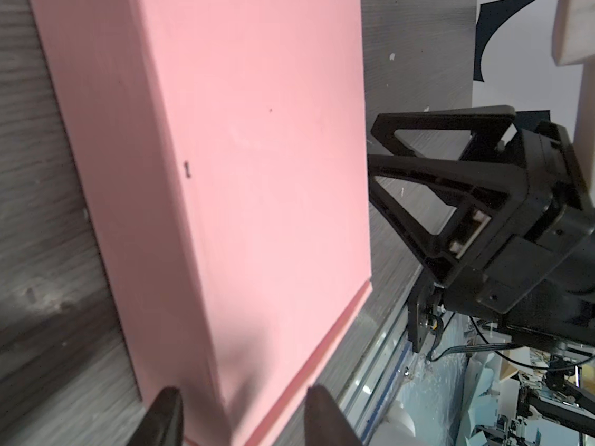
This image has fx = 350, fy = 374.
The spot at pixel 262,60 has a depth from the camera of 0.09 m.
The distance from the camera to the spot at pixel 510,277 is 0.19 m.
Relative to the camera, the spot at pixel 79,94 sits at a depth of 0.08 m.
